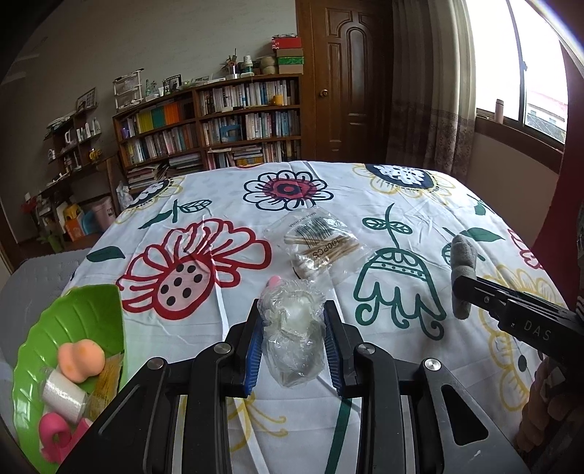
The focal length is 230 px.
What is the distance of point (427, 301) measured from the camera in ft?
0.621

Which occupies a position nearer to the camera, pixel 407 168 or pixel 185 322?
pixel 185 322

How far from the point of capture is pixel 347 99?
63.04 inches

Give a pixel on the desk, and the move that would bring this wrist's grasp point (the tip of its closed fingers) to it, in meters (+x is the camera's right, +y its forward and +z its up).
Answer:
[419, 348], offset (0.107, 0.023, -0.050)

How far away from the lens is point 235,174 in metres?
0.439

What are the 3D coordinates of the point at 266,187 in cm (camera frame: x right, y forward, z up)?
(-4.6, 38.4, 10.5)

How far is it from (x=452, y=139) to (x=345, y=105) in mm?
976

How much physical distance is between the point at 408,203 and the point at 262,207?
0.240 m

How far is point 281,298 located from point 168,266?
0.190 meters

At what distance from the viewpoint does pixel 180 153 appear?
1.556 metres

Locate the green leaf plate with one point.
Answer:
(79,314)

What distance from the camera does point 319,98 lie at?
1.568m

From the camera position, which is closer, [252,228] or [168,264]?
[168,264]

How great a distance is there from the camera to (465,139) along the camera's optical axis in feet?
3.273

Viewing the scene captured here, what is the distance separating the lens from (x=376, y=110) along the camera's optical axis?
1.656 metres

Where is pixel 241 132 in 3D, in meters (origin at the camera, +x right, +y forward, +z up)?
(-0.401, 1.567, 0.898)

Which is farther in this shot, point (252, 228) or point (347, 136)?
point (347, 136)

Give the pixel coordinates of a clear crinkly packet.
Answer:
[294,339]

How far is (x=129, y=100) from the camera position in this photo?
1.203 m

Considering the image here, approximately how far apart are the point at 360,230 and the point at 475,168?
55.64 inches
